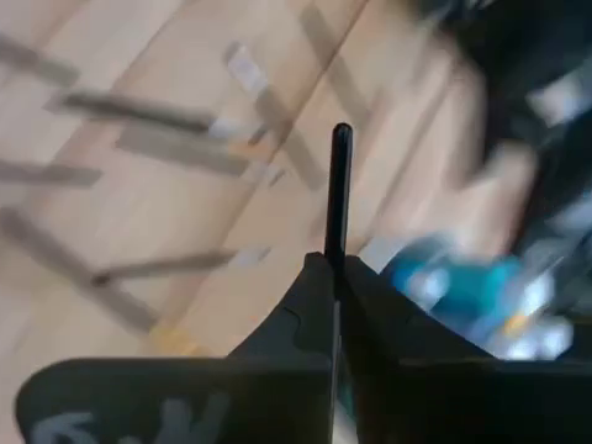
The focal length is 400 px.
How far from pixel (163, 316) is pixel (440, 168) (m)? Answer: 0.37
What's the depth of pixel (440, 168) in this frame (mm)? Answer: 503
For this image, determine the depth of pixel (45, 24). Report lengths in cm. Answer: 28
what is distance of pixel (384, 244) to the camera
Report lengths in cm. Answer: 45
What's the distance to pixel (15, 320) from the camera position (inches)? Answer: 10
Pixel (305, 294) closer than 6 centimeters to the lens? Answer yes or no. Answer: No
